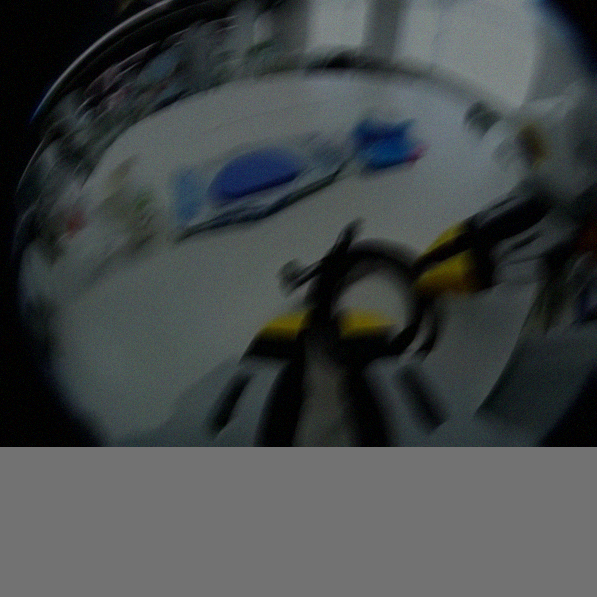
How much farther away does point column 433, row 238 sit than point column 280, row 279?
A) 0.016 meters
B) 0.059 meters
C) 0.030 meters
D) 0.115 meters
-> C) 0.030 meters
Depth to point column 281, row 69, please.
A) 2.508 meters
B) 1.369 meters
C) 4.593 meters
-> A) 2.508 meters
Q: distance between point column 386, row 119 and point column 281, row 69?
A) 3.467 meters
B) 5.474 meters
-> A) 3.467 meters
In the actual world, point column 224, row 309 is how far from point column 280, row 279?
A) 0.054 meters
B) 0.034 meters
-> A) 0.054 meters
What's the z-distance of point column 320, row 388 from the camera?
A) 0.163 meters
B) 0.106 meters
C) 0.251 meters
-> B) 0.106 meters
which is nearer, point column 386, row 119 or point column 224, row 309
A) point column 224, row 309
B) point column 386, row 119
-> A) point column 224, row 309
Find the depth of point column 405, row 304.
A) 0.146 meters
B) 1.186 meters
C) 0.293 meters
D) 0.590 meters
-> A) 0.146 meters
